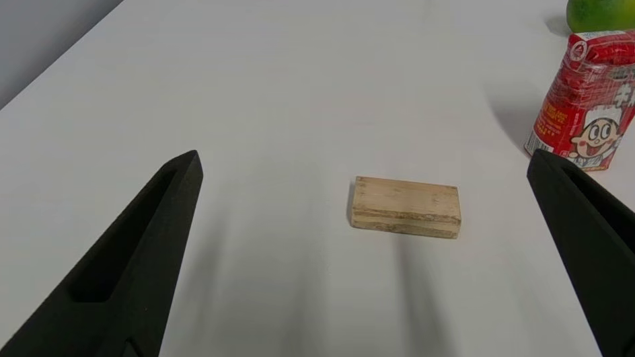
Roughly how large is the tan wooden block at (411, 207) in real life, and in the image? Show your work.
Physical size ≈ 6.0 cm
Opposite edges: (353, 201), (460, 213)
Size in pixels = √((460 − 353)² + (213 − 201)²) = 108 px
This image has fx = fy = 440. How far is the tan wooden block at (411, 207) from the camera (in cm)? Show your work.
Distance = focal length × physical size ÷ size in pixels = 440 × 6.0 ÷ 108 = 24.4 cm
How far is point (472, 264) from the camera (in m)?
0.232
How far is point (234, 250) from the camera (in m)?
0.233
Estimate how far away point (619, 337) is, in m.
0.083
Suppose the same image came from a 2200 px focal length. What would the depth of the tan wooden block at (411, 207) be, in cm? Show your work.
Distance = focal length × physical size ÷ size in pixels = 2200 × 6.0 ÷ 108 = 122.2 cm
